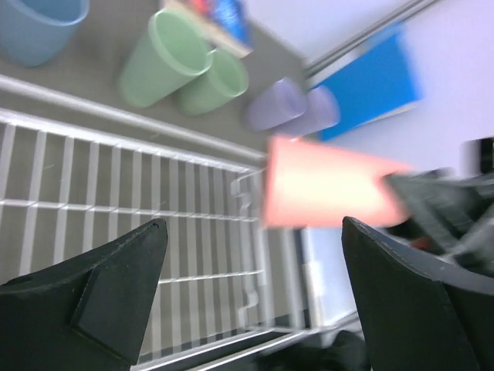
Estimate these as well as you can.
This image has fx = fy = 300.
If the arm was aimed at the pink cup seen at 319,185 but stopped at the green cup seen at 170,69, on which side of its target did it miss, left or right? Left
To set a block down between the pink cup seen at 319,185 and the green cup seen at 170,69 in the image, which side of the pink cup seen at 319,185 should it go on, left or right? Left
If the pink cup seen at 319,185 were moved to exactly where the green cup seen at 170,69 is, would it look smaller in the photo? Yes
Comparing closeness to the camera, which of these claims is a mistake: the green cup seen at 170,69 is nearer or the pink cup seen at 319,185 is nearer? The green cup is nearer
